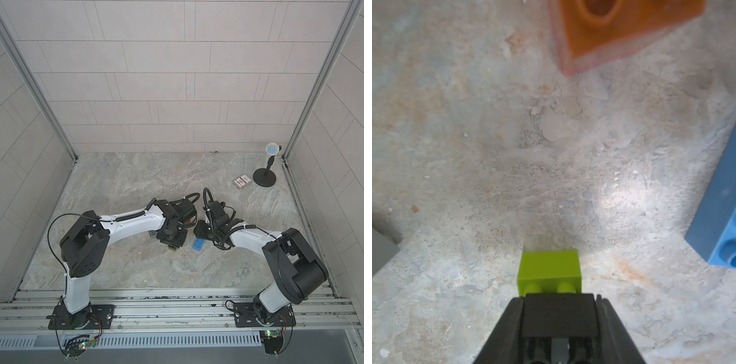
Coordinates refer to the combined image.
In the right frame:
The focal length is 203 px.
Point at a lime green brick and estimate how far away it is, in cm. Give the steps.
Location: (549, 273)
Endpoints: (517, 274), (580, 271)
Span in the image = √((580 − 517)² + (274 − 271)²) = 63 px
Real span ≈ 2.9 cm
Distance from the camera = focal length × real span ÷ span in the image = 203 × 2.9 ÷ 63 = 9.3 cm
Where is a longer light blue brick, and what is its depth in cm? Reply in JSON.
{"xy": [735, 214], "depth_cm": 8.3}
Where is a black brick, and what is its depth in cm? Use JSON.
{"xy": [558, 315], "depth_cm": 7.8}
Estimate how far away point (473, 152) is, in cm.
8.9
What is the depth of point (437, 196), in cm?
9.6
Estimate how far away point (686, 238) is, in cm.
10.7
